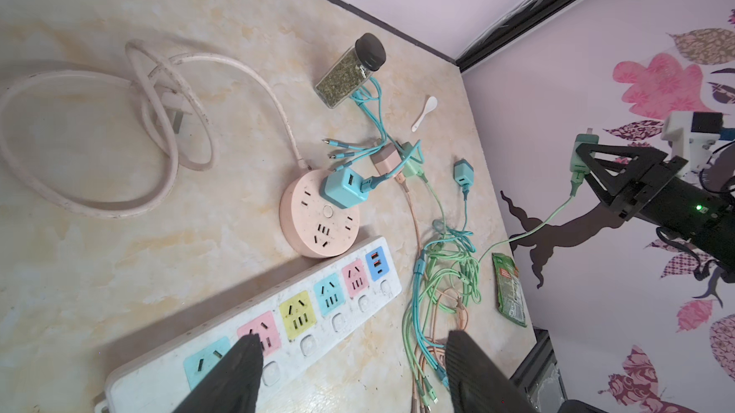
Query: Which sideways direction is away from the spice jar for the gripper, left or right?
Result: left
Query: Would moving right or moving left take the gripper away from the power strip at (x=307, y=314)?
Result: right
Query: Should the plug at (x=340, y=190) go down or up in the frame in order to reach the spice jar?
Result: up
